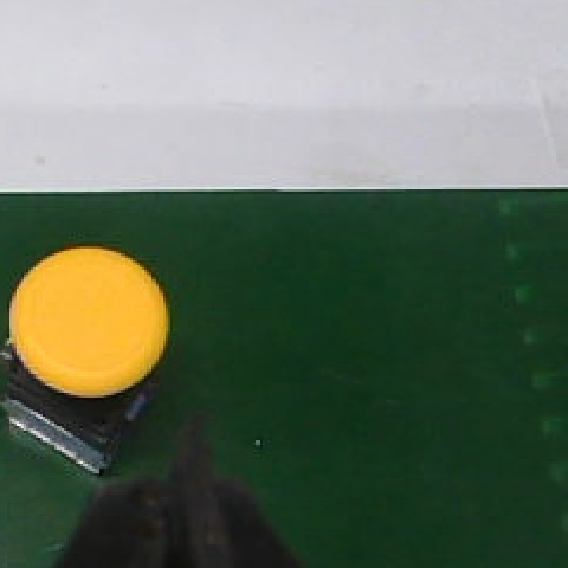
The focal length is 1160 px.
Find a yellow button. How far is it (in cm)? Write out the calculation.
Position in the image: (88, 308)
Opposite edges: (10, 321), (166, 321)
Span in pixels = 166 - 10 = 156 px
Actual span ≈ 3.9 cm
Depth = focal length × actual span / span in pixels = 1160 × 3.9 / 156 = 29.0 cm
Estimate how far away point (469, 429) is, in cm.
35.8
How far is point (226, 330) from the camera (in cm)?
36.3
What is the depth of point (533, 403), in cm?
36.3
